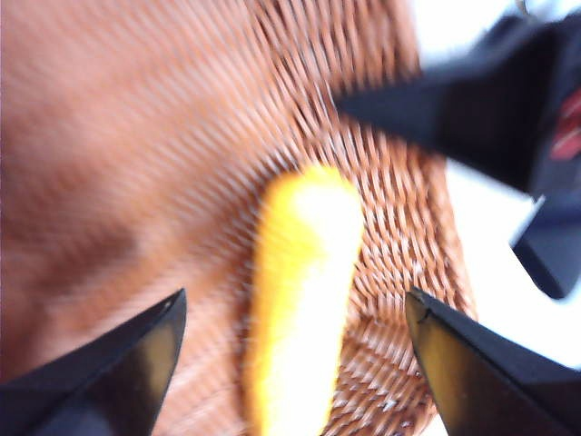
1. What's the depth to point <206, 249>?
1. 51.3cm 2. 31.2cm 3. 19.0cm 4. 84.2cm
3.
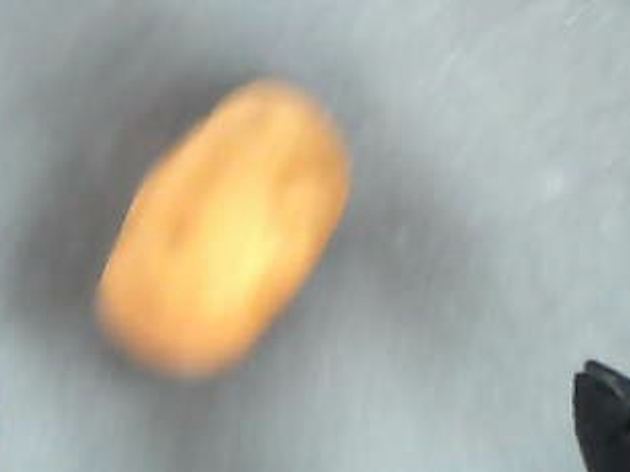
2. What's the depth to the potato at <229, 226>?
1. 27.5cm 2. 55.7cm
1.
